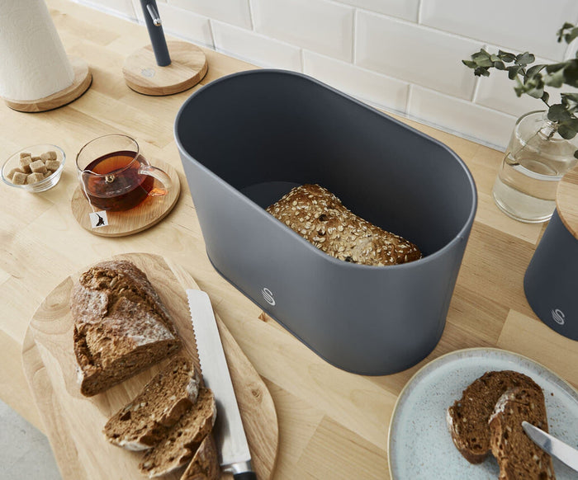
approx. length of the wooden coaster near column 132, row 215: 13.3 cm
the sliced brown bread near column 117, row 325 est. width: 10.9 cm
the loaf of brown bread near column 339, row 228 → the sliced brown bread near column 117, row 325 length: 26.5 cm
